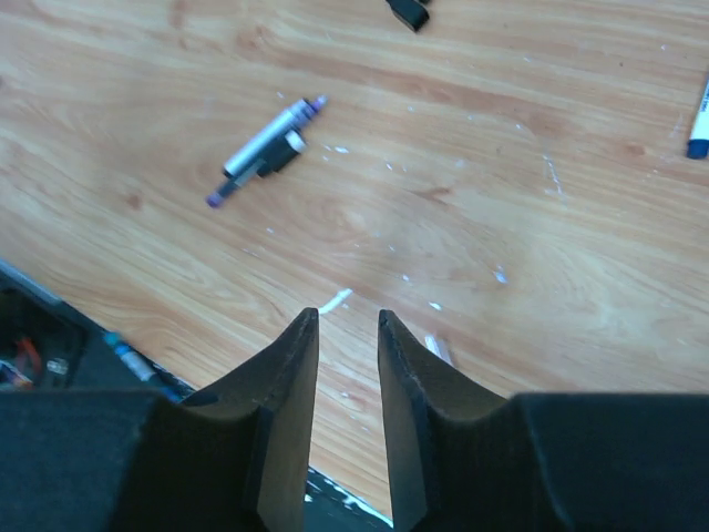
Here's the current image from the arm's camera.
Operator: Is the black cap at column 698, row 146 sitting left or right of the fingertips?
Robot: Right.
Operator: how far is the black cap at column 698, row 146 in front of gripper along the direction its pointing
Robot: 10.4 cm.
